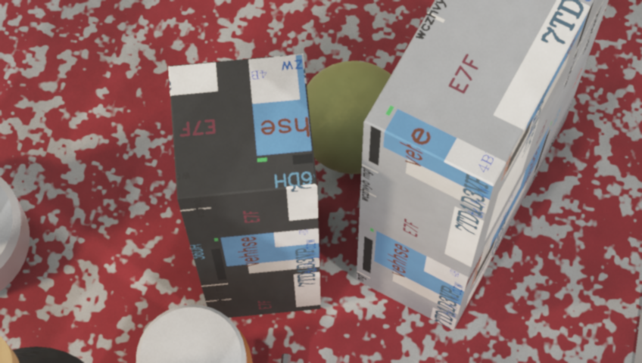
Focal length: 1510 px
Input: Which of the two, the surface at (253, 283) or the box at (247, 182), is further from the camera?
Output: The surface at (253, 283).
Input: Which of the two, the surface at (607, 10) or the surface at (378, 141), is further from the camera?
Output: The surface at (607, 10).
Input: Which of the two, the surface at (268, 155) or the surface at (586, 342), is further from the camera?
Output: The surface at (586, 342).
Input: Estimate how far from the lens the surface at (369, 71) is. I need it in m.
Output: It's 0.870 m away.
Input: Roughly how far is the box at (247, 182) from the surface at (586, 342) in the actual scene, in m?
Output: Just about 0.275 m.
Input: In three-dimensional space, how far apart are the surface at (607, 10) and the surface at (369, 71), in m?
Output: Looks like 0.178 m.
